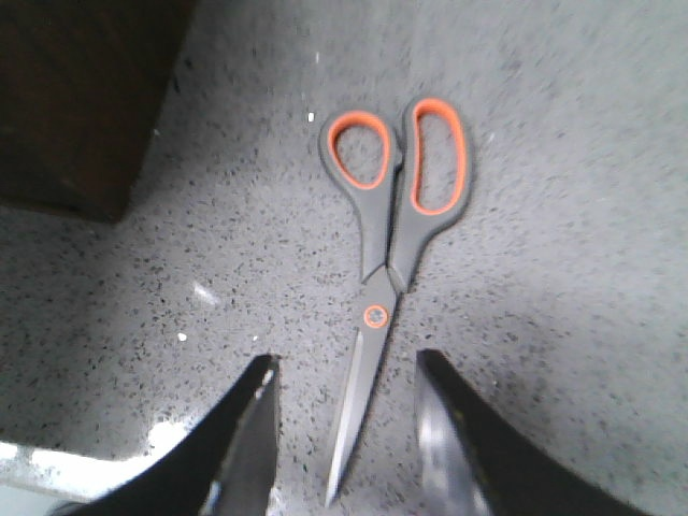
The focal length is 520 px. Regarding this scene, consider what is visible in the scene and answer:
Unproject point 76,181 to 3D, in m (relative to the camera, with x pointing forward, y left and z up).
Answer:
(0.222, 0.113, 0.027)

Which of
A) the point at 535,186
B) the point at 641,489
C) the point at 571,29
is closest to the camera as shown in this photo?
the point at 641,489

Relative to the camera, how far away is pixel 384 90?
0.285 m

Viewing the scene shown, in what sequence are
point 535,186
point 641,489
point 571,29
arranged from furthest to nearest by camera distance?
point 571,29
point 535,186
point 641,489

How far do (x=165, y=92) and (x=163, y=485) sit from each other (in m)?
0.253

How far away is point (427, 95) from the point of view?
28.4 cm

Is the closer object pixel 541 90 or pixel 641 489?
pixel 641 489

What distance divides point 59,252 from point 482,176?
214mm

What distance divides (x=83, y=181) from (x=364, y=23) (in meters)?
0.173

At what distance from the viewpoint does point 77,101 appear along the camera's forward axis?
0.211 m

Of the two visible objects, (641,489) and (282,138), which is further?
(282,138)

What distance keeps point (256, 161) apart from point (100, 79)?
80mm

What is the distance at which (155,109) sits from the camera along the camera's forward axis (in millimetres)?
275

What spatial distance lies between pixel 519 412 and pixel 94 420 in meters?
0.190

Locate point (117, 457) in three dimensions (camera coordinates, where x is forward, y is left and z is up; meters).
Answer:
(0.232, 0.101, -0.092)

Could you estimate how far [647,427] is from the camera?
234 mm

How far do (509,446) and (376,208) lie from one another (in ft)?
0.602

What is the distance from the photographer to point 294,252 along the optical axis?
25.8cm

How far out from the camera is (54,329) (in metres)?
0.249

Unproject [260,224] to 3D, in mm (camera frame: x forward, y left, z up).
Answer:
(263, 44, 11)

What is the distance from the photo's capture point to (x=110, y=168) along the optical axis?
24.4 centimetres

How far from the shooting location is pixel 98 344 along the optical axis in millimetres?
247

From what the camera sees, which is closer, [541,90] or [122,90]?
[122,90]
